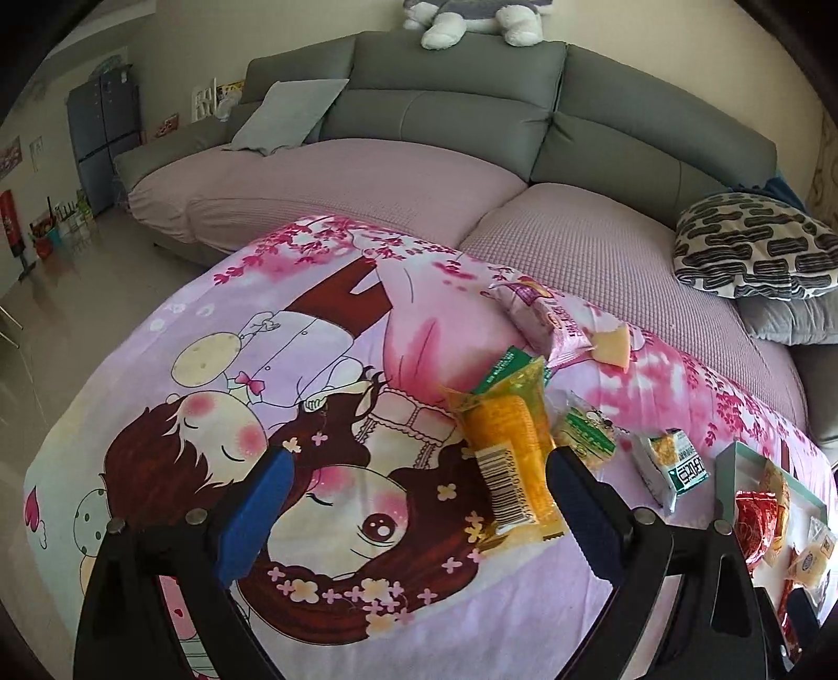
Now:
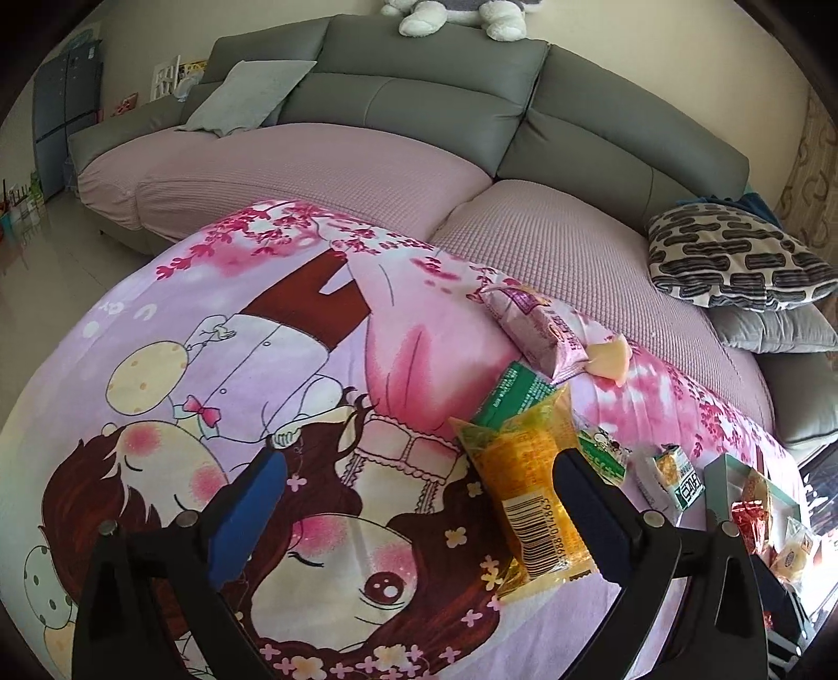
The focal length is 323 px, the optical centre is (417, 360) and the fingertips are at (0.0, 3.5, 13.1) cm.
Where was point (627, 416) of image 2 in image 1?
[631, 401]
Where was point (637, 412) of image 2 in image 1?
[642, 398]
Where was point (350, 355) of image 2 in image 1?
[371, 342]
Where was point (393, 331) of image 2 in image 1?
[409, 323]
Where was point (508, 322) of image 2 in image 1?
[514, 313]
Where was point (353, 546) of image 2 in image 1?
[358, 491]
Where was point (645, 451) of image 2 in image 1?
[645, 433]
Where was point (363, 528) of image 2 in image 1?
[368, 477]
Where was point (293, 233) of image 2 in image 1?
[331, 244]
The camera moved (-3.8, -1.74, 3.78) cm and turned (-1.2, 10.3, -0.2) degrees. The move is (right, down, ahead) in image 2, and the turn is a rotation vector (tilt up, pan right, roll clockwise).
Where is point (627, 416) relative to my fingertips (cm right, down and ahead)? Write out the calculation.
Match in image 1: (631, 401)
Lens distortion: large, but it mostly cancels out here
With the camera's turn undone = (631, 401) rotated by (1.2, -10.3, 0.2) degrees = (555, 391)
Disparity in x = 555 - 627 = -72 px
Pixels from centre = 555 - 417 = 138 px
Depth = (focal length * move right - pixels from centre * move ahead) / disparity = (323 * (-3.8) - 138 * 3.78) / (-72) = (-1227.4 - 521.64) / (-72) = -1749.04 / (-72) = 24.3 cm
Right of the camera: about 18.9 cm
Down from the camera: about 5.1 cm
From the fingertips = (right, down, depth) - fingertips = (18.9, 5.1, 24.3) - (0.0, 3.5, 13.1) = (18.9, 1.6, 11.2) cm
If I closed now, would that point be between the fingertips? no
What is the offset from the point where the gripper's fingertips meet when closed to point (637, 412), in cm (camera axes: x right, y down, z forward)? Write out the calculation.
Match in image 1: (642, 398)
Lens distortion: large, but it mostly cancels out here
With the camera's turn undone = (642, 398) rotated by (1.2, -10.3, 0.2) degrees = (564, 388)
Disparity in x = 564 - 637 = -73 px
Pixels from centre = 564 - 417 = 147 px
Depth = (focal length * move right - pixels from centre * move ahead) / disparity = (323 * (-3.8) - 147 * 3.78) / (-73) = (-1227.4 - 555.66) / (-73) = -1783.06 / (-73) = 24.4 cm
Right of the camera: about 20.2 cm
Down from the camera: about 4.9 cm
From the fingertips = (right, down, depth) - fingertips = (20.2, 4.9, 24.4) - (0.0, 3.5, 13.1) = (20.2, 1.4, 11.3) cm
If I closed now, would that point be between the fingertips? no
